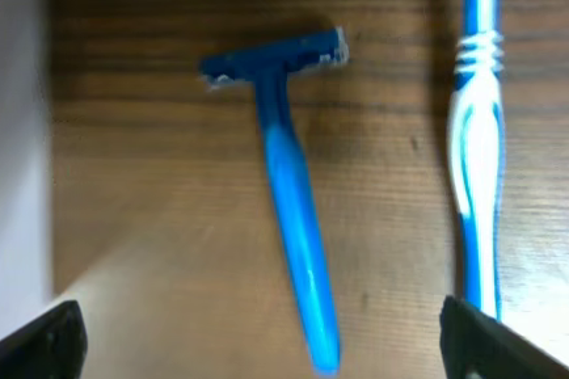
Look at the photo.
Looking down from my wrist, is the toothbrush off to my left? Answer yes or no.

no

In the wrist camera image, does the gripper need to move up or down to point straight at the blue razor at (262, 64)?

up

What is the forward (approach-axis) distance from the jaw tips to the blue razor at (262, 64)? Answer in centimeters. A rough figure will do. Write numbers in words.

five centimetres

